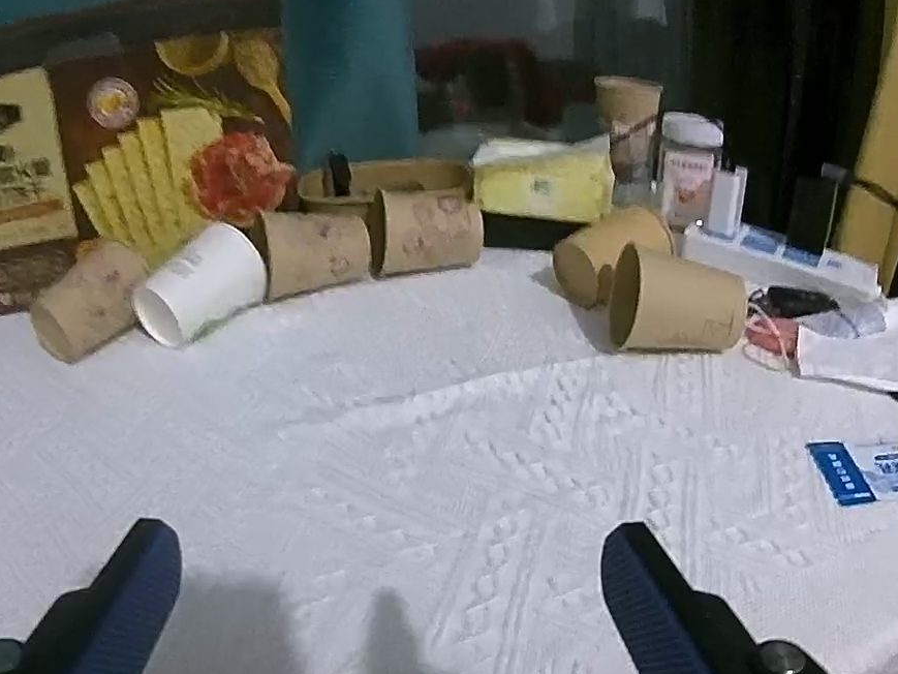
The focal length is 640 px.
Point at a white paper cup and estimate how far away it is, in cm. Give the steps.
Position in the image: (219, 273)
Edge pixels: (149, 335), (255, 246)
Span in pixels = √((255 - 149)² + (335 - 246)²) = 138 px
Physical span ≈ 11.0 cm
Distance from the camera = focal length × physical span / span in pixels = 640 × 11.0 / 138 = 51.0 cm
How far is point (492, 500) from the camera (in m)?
0.329
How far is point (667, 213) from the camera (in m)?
0.622
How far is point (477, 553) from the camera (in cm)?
30.0
